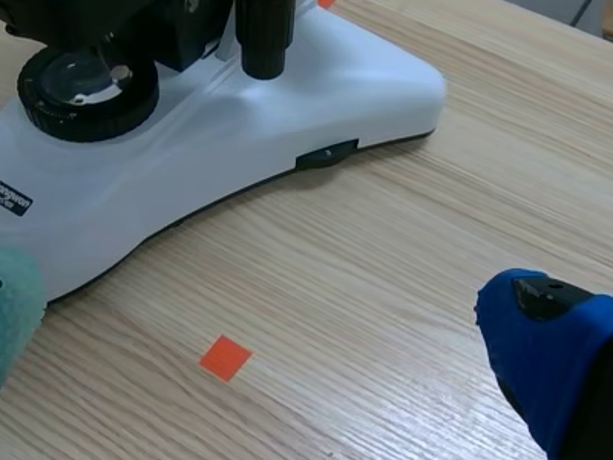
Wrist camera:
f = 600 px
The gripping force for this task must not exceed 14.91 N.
Let me know how far beyond the spot at <546, 361> the spot at <586, 178> sits along the viewing direction.
Roughly 29.6 cm farther from the camera.
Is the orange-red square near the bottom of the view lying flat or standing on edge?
Lying flat.
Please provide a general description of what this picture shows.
The picture shows the white base and black lower parts of a microscope on a light wood-grain table with orange-red square markers, with a blue and black gripper finger at the right and a teal one at the left edge.
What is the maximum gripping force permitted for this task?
The maximum permitted gripping force is 14.91 N.
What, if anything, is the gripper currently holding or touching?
The gripper does not appear to be holding anything.
